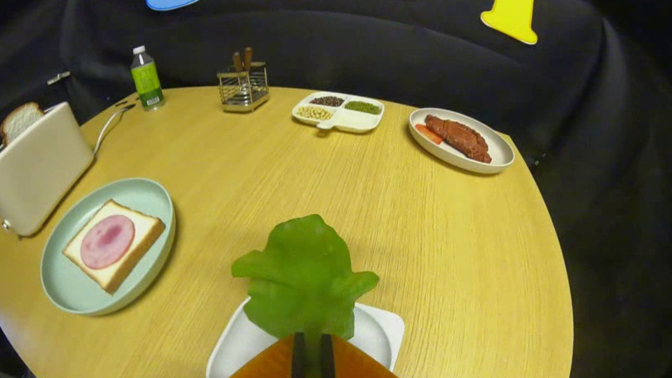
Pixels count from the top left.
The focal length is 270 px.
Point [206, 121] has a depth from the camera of 484 mm.
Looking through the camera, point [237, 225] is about 278 mm away.
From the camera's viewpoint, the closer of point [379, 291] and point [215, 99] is point [379, 291].
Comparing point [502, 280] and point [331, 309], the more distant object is point [502, 280].
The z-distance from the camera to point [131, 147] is 409 mm.
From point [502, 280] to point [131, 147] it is 626 mm.
